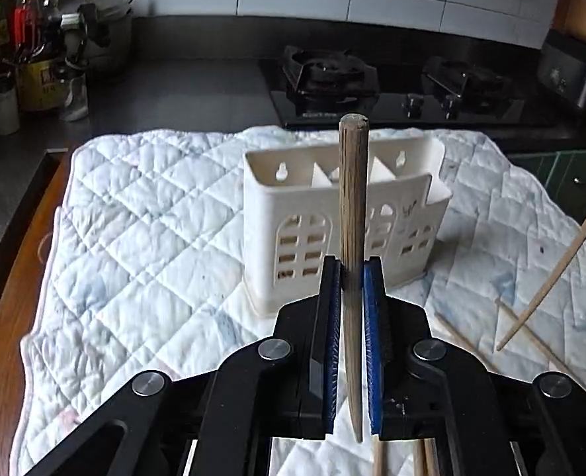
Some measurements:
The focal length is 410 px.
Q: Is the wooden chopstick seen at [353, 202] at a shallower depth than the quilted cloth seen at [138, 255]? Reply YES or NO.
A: YES.
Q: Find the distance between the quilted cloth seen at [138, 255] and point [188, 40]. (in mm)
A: 786mm.
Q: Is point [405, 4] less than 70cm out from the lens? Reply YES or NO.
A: NO.
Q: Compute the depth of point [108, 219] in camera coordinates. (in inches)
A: 17.6in.
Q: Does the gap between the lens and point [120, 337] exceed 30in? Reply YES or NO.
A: NO.
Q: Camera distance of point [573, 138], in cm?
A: 86.0cm.
